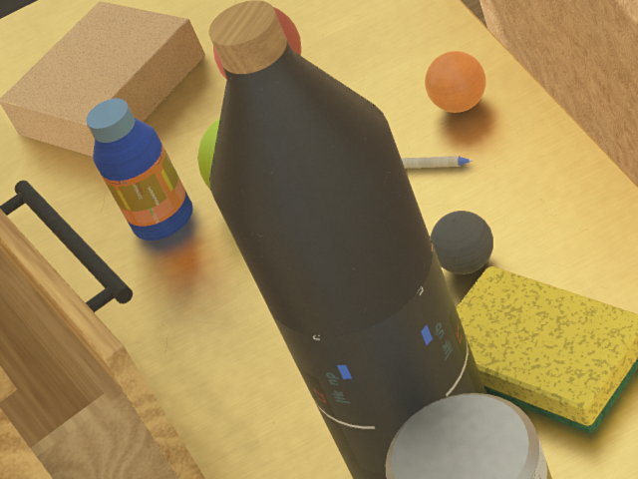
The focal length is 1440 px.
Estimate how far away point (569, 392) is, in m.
0.79
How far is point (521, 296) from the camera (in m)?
0.85
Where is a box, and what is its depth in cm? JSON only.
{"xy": [102, 71], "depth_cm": 112.6}
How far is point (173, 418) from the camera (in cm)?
89.9
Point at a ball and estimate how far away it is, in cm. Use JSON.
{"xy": [462, 241], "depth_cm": 88.1}
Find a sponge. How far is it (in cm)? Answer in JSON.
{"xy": [549, 347], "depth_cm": 81.5}
